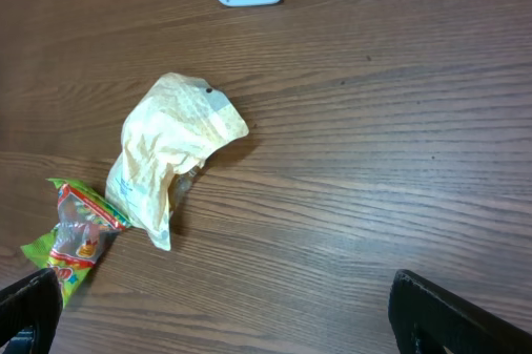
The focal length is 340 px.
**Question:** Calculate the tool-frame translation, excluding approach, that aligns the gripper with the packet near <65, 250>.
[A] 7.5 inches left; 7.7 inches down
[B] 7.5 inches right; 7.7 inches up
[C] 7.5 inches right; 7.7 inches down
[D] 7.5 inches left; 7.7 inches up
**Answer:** A

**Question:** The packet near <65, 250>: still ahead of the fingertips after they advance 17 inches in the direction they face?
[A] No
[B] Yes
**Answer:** A

